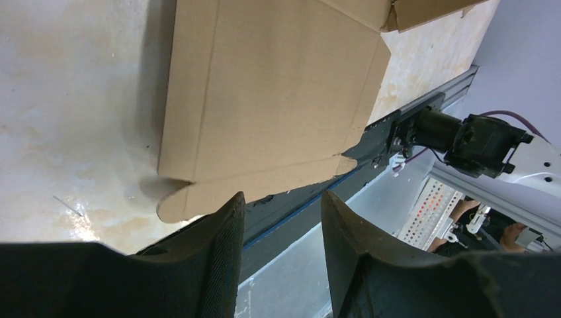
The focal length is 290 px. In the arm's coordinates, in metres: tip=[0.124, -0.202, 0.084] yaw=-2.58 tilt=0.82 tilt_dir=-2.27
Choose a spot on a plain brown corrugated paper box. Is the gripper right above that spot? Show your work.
Plain brown corrugated paper box: at (279, 61)
Spot straight below the gripper: (208, 142)
Error right in the picture ≈ 0.065 m
Error up in the picture ≈ 0.039 m
Picture right, in the arm's axes = (cos(yaw), sin(yaw)) = (cos(-2.58), sin(-2.58)) = (-0.846, -0.533)
Picture up, in the arm's axes = (-sin(yaw), cos(yaw)) = (0.533, -0.846)
Move = error right * picture right + error up * picture up = 0.065 * (-0.846, -0.533) + 0.039 * (0.533, -0.846) = (-0.034, -0.068) m
Goal = tip + move = (0.124, -0.202) + (-0.034, -0.068) = (0.090, -0.270) m
Length of the move = sqrt((-0.034)^2 + (-0.068)^2) = 0.076 m
Lined up (within 0.02 m)? 0.076 >= 0.02, so no
